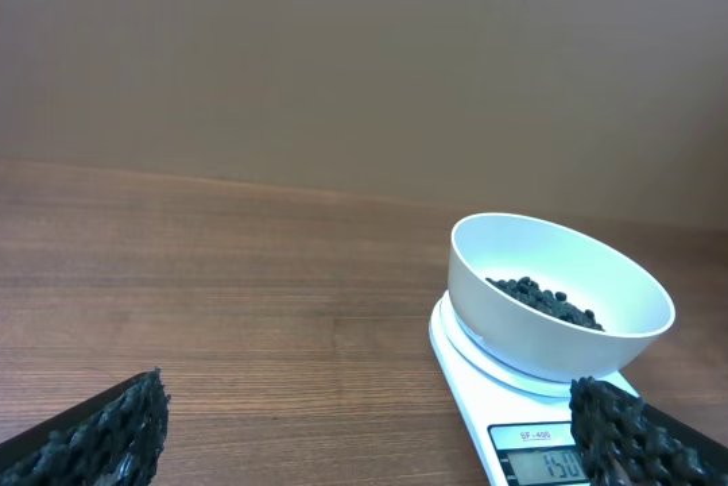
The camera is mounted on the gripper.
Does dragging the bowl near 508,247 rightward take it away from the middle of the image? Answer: yes
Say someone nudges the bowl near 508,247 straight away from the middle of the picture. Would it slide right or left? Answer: right
